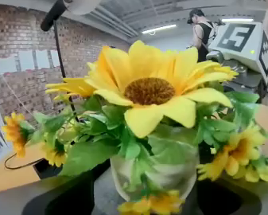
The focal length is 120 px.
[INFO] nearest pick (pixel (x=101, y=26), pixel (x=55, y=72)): pixel (x=55, y=72)
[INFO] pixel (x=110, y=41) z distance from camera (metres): 3.59
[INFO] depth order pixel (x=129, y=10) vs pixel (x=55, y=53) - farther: pixel (x=129, y=10)
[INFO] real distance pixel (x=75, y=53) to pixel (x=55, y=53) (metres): 0.51
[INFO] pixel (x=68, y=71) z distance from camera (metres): 2.11
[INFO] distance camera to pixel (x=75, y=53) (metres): 2.26
